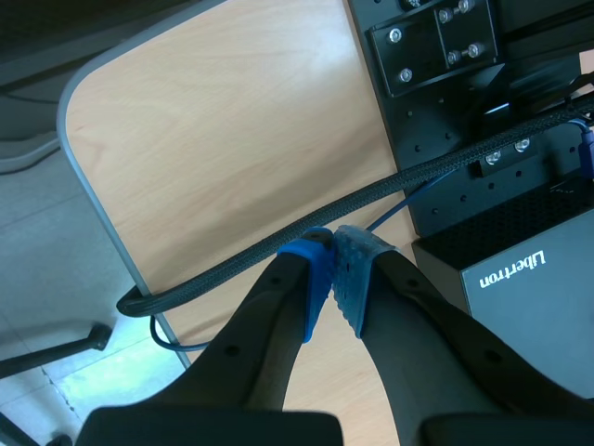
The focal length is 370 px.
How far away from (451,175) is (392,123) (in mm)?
77

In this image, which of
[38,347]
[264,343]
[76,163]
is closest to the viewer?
[264,343]

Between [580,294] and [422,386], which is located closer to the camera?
[422,386]

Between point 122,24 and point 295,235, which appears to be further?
point 122,24

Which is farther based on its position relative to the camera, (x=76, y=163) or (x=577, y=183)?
(x=577, y=183)

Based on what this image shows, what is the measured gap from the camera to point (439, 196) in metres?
0.34

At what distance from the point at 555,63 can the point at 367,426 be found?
37.9cm

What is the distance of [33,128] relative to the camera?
2.762ft

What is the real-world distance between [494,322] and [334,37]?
0.873 ft

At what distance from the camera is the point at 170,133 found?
0.28 m

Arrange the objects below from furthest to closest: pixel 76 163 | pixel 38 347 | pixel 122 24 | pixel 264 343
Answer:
pixel 38 347 > pixel 122 24 > pixel 76 163 > pixel 264 343

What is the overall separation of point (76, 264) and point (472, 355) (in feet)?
3.90

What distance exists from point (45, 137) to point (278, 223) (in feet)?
3.05

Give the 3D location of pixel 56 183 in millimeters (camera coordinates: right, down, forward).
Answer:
(-661, -127, 981)

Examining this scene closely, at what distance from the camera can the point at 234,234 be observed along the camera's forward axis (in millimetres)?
315

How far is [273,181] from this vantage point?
0.31 metres

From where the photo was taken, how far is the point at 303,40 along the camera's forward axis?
0.940 feet

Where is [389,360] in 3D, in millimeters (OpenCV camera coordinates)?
(24, 34, 96)

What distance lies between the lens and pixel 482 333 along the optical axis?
0.07m

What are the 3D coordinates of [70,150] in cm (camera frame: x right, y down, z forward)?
(-17.4, -6.0, 27.3)

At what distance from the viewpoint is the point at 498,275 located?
0.942 feet

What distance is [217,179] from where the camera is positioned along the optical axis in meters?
0.30

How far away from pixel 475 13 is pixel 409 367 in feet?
0.88
